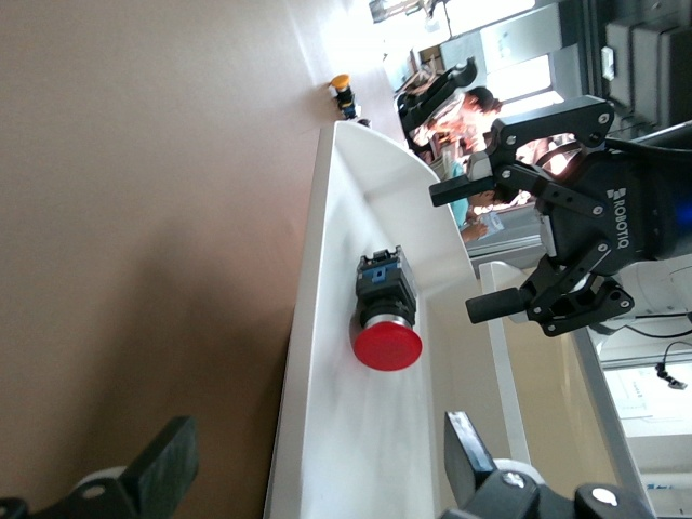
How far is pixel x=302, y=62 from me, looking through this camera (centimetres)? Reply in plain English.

From where the picture was taken, pixel x=302, y=62 is about 67.9 centimetres away.

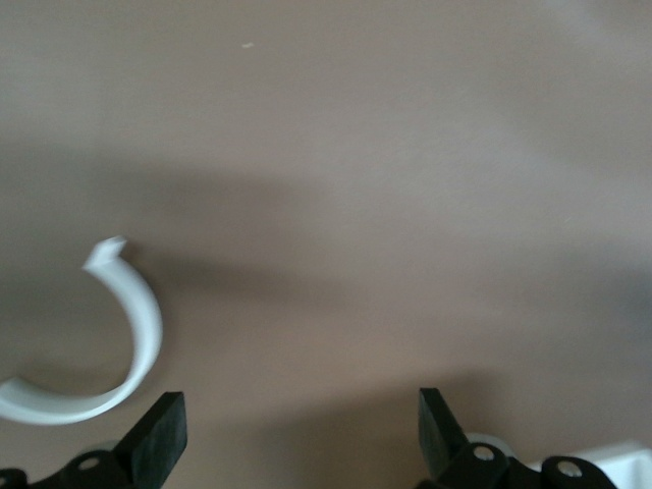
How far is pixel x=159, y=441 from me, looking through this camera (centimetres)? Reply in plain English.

From where the picture was taken, pixel x=159, y=441 is about 12.7 centimetres away.

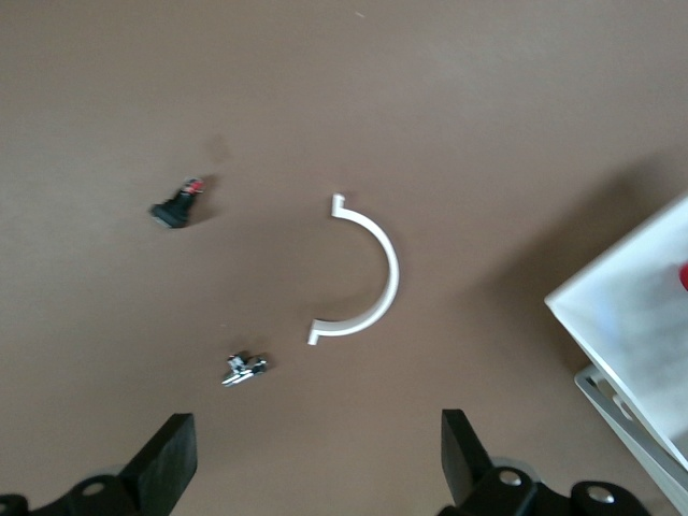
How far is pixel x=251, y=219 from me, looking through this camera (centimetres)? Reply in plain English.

From where the picture was taken, pixel x=251, y=219 is about 51.0 centimetres away.

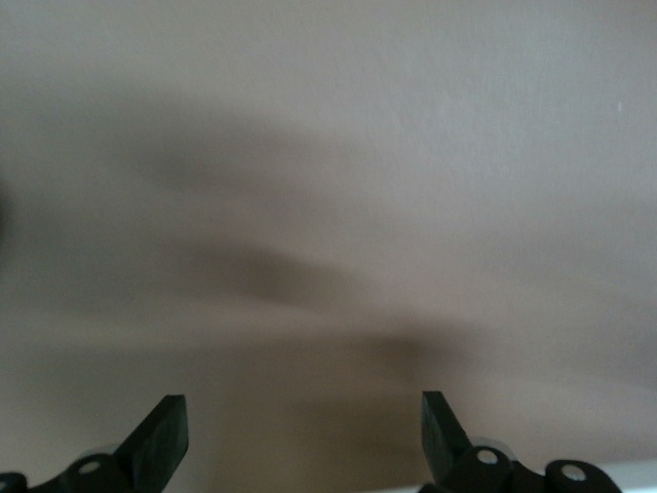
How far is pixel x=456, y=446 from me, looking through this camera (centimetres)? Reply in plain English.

From where the picture was taken, pixel x=456, y=446 is about 11.4 centimetres away.

